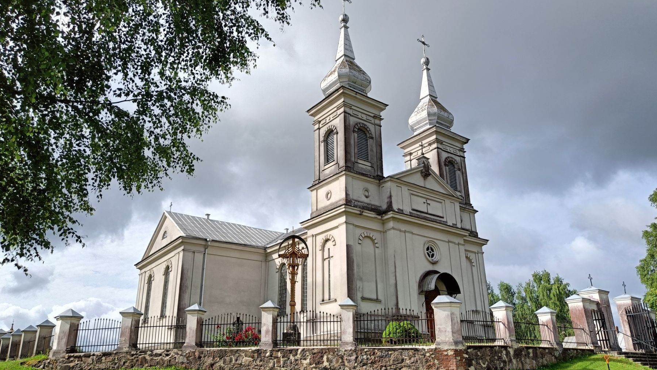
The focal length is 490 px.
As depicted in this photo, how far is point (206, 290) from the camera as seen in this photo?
2516cm

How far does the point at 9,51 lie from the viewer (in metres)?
8.66

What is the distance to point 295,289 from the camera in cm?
2355

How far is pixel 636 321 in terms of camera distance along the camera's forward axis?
18.7 m

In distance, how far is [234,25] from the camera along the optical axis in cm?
1198

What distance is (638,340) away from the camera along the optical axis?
17969 mm

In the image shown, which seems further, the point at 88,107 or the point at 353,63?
the point at 353,63

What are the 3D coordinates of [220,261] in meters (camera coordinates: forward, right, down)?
(26.20, -5.77, 4.10)

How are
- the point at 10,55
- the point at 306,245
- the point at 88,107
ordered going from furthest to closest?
1. the point at 306,245
2. the point at 88,107
3. the point at 10,55

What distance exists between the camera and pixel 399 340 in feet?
54.4

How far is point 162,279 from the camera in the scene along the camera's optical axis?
2692 cm

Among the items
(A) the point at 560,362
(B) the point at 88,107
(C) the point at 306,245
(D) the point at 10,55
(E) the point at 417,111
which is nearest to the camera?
(D) the point at 10,55

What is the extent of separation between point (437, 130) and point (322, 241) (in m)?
10.3

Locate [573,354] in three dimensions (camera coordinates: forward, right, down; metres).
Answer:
(16.90, 8.42, 5.81)

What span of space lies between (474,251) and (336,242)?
919cm

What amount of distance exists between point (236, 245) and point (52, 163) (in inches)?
667

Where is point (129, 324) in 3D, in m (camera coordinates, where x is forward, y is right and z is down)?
(16.77, -6.85, 4.78)

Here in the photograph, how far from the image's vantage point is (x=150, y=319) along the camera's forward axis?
1076 inches

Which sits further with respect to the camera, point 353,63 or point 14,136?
point 353,63

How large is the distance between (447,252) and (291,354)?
1160 cm

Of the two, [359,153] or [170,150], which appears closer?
[170,150]

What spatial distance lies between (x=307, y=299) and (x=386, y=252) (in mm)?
4125

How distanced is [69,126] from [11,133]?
62.4 inches
